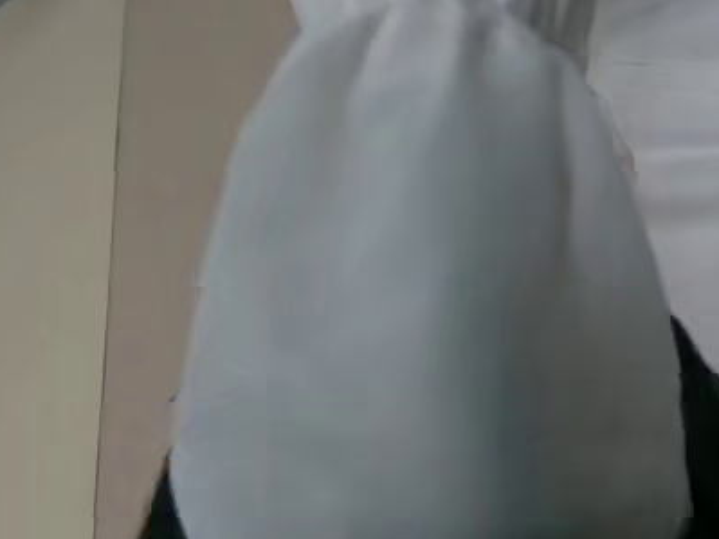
For the spot at 705,274 and the spot at 173,85, which is farther from the camera?
the spot at 173,85

Need to know the nearer one: the spot at 400,9 or the spot at 103,127.
the spot at 400,9

Range to the spot at 609,186?
~0.067 m

how far is it the spot at 400,9 to the spot at 103,127
~0.419 m

Is it the case that the spot at 128,132 lies farther from the camera than the spot at 568,24?
yes

Not the pixel distance, the real one: how far is the spot at 568,24 from the spot at 609,186?
~0.022 m

